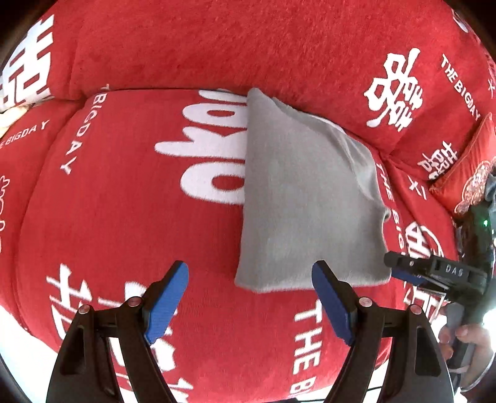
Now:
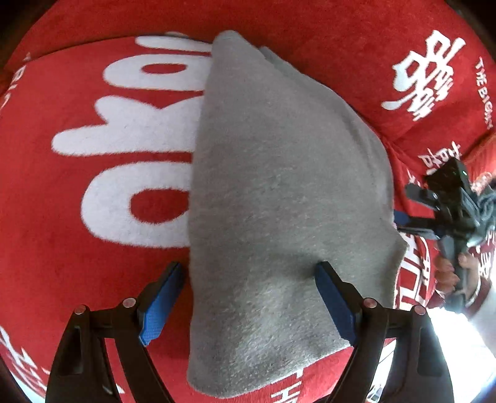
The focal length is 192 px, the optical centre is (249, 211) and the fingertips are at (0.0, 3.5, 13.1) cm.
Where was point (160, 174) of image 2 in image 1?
[228, 168]
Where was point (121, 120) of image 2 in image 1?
[202, 140]
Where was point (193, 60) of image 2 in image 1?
[238, 108]
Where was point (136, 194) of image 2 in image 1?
[215, 176]
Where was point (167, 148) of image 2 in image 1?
[231, 156]
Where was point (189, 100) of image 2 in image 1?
[239, 132]
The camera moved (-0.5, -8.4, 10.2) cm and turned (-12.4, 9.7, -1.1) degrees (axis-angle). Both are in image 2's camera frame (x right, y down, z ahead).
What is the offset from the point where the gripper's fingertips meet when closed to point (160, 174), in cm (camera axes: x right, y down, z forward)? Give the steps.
Match in image 1: (228, 168)
Lens distortion: small
With the camera's turn undone = (228, 168) rotated by (12.4, -9.7, 1.1) degrees = (192, 118)
Shift in y = 118 - 174 = -56 px
Pixels from centre = 118 - 211 = -93 px
Depth = (focal length * move down - pixels from centre * move ahead) / shift = (192 * (-8.4) - (-93) * 10.2) / (-56) = (-1612.8 - (-948.6)) / (-56) = -664.2 / (-56) = 11.9 cm
Right of the camera ≈ -6.1 cm
Down from the camera ≈ -2.4 cm
From the fingertips = (right, down, depth) - fingertips = (-6.1, -2.4, 11.9) - (0.0, 3.5, 13.1) = (-6.1, -5.9, -1.2) cm
Between the fingers? no
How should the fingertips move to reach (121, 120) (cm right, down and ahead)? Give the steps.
Match in image 1: (202, 140)
Lens distortion: too large to triangulate
Depth by eye ≈ 11.4 cm
Right of the camera ≈ -10.0 cm
Down from the camera ≈ -7.1 cm
From the fingertips = (right, down, depth) - fingertips = (-10.0, -7.1, 11.4) - (0.0, 3.5, 13.1) = (-10.0, -10.6, -1.7) cm
Between the fingers? no
